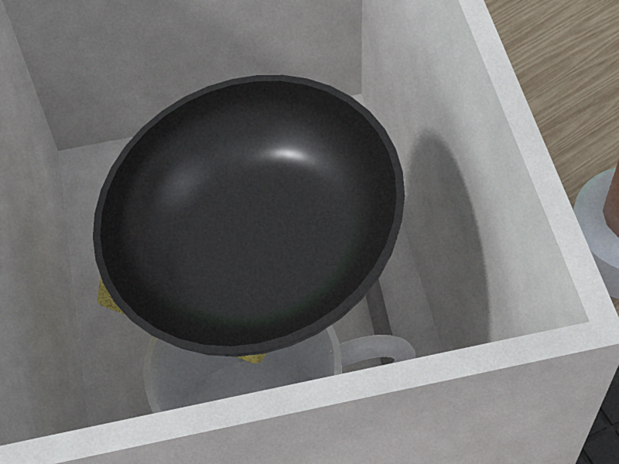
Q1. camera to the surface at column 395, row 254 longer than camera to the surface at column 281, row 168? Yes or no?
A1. yes

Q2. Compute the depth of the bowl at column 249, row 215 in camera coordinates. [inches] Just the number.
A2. 17.3

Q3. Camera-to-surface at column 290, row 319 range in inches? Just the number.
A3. 16.2

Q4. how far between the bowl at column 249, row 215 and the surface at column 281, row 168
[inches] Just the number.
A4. 1.0

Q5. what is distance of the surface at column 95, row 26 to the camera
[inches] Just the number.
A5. 22.5

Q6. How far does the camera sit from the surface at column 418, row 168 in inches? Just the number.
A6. 21.0

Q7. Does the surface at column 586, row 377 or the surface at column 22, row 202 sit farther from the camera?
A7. surface at column 22, row 202

